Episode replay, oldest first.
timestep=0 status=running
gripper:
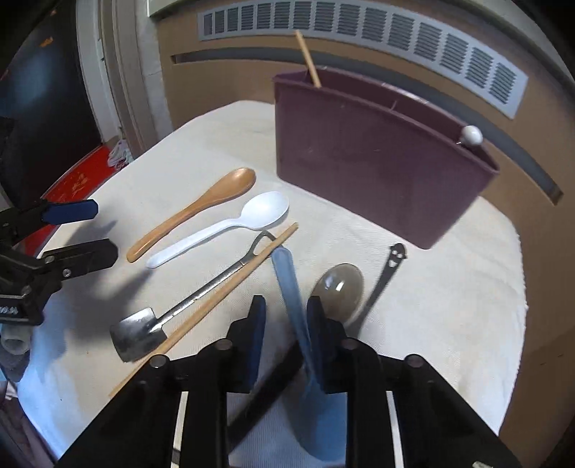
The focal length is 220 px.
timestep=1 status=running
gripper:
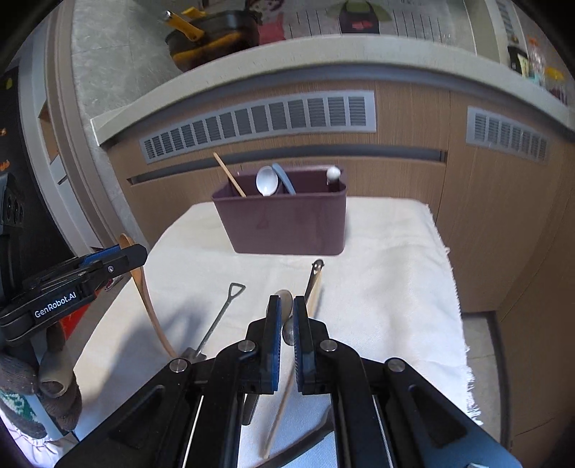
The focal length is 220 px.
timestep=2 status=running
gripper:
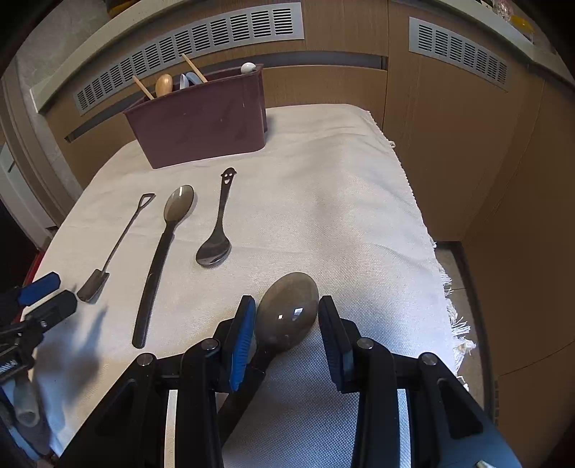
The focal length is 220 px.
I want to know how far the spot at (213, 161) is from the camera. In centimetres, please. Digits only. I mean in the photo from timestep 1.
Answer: 48.9
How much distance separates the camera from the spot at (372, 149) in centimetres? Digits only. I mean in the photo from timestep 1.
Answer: 38.1
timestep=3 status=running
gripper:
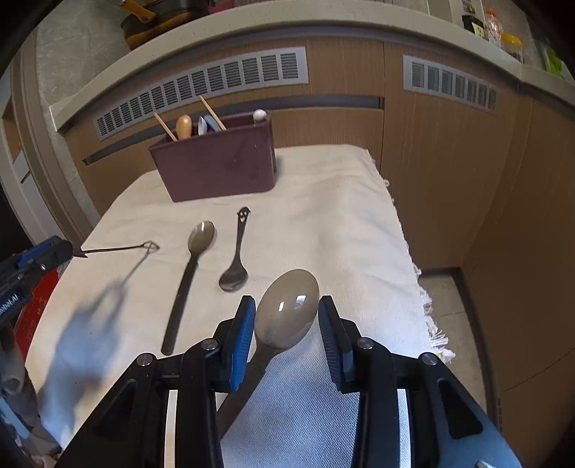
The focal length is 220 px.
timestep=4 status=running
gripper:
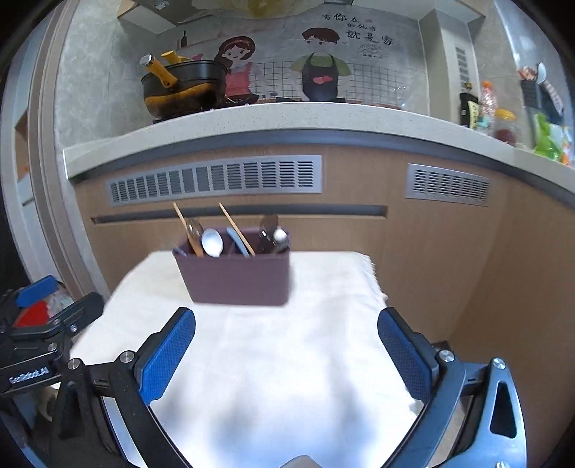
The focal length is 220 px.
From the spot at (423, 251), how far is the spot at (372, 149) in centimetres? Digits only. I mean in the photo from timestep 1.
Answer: 22.3
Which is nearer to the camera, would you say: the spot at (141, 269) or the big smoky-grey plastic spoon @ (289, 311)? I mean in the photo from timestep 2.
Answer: big smoky-grey plastic spoon @ (289, 311)
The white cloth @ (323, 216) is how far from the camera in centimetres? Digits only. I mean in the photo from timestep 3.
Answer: 25.6
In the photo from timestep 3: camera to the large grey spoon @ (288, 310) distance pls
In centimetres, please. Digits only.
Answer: 11.6
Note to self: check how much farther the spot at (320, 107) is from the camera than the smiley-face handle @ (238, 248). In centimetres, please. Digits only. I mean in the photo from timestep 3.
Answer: 14.0
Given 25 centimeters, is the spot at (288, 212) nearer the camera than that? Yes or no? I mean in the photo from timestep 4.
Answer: no
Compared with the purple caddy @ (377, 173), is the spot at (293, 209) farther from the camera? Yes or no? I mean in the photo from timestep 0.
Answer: yes
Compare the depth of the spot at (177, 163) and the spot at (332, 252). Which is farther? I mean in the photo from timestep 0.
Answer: spot at (177, 163)
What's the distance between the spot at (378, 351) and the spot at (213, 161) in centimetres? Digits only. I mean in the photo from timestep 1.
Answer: 50.6
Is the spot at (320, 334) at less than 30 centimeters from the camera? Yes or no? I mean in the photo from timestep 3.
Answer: yes
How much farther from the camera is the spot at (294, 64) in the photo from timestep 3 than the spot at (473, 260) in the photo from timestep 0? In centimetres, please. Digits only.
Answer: 14.8
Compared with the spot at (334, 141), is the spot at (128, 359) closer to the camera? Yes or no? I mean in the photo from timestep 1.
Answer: yes
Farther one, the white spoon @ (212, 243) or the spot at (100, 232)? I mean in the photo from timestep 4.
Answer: spot at (100, 232)
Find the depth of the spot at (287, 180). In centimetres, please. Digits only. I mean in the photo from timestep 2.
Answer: 21.7
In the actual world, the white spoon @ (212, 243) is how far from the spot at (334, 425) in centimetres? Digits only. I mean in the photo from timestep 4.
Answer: 33.1
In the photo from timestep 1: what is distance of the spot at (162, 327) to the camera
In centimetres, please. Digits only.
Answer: 26.2
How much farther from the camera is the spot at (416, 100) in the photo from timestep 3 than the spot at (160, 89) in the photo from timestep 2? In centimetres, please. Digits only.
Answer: 10.4
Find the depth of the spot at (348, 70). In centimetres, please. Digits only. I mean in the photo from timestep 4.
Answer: 73.4
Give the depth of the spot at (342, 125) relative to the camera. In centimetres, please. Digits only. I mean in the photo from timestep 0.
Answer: 14.0
